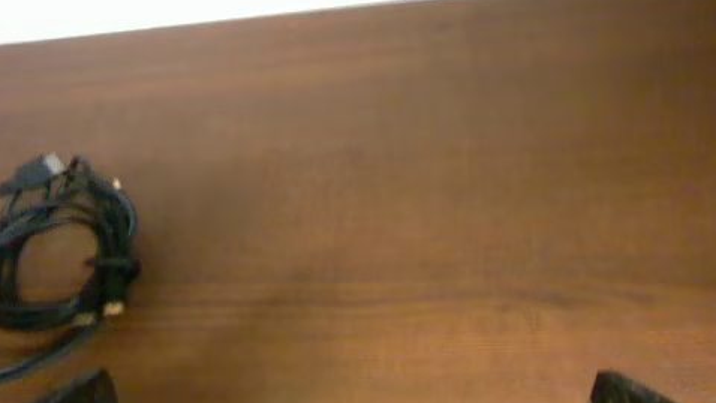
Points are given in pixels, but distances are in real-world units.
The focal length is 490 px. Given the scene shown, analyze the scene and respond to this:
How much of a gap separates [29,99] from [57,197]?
0.676 feet

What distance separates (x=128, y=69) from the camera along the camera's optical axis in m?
0.569

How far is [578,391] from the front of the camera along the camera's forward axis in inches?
11.45

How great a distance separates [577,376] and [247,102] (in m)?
0.388

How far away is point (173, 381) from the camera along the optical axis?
319mm

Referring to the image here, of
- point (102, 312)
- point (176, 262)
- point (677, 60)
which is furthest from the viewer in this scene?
point (677, 60)

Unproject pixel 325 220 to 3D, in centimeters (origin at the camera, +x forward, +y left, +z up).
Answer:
(39.4, 2.6, -1.6)

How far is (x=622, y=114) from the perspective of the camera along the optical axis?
44.2 cm

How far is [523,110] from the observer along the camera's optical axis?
1.501 feet

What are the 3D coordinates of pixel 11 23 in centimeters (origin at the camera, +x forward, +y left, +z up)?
(61.3, 43.9, 22.6)

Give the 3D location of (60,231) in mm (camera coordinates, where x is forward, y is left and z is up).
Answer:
(415, 257, -26)

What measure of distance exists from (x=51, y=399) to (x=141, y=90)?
0.524 metres

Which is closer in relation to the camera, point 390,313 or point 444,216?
point 390,313

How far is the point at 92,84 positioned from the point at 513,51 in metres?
0.470

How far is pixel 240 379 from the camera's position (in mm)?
315

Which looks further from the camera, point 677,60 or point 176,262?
point 677,60

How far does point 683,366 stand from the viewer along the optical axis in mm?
295

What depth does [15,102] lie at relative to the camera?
548mm

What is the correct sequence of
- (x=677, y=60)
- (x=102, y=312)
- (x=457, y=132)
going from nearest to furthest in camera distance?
1. (x=102, y=312)
2. (x=457, y=132)
3. (x=677, y=60)

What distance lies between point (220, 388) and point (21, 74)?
0.503m

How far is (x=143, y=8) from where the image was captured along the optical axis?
602 millimetres

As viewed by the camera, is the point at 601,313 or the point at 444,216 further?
the point at 444,216

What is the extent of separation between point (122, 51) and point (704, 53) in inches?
25.36
